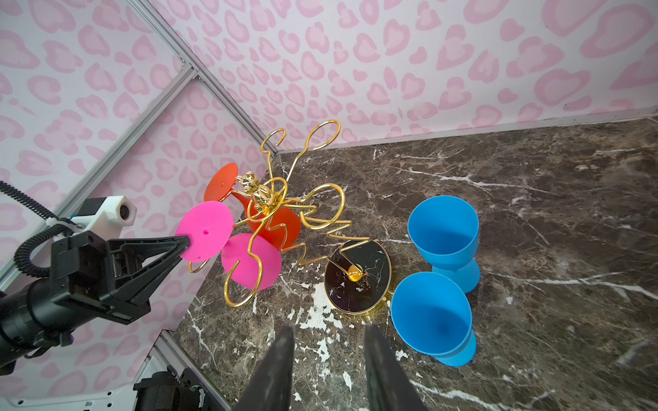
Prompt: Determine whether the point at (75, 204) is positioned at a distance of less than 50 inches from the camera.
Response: yes

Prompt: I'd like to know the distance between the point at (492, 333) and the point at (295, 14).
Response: about 27.3 inches

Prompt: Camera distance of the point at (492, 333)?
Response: about 13.6 inches

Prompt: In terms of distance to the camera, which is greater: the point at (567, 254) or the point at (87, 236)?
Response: the point at (567, 254)

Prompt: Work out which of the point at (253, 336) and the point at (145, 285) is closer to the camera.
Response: the point at (145, 285)

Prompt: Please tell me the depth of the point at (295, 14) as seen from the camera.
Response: about 20.7 inches

